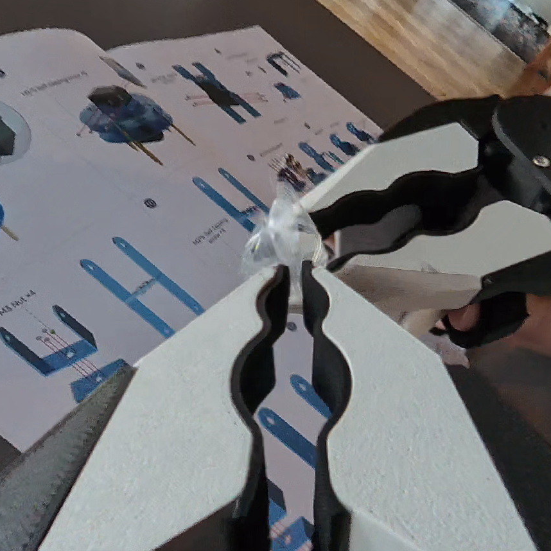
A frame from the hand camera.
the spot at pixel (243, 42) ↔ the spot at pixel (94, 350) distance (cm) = 35.4
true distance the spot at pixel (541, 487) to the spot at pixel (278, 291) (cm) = 7.0
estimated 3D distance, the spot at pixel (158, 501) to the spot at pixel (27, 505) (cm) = 1.8
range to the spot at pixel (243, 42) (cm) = 46.4
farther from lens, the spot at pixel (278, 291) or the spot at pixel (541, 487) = spot at pixel (278, 291)
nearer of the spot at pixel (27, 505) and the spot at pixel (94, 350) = spot at pixel (27, 505)
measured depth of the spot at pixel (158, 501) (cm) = 7.0
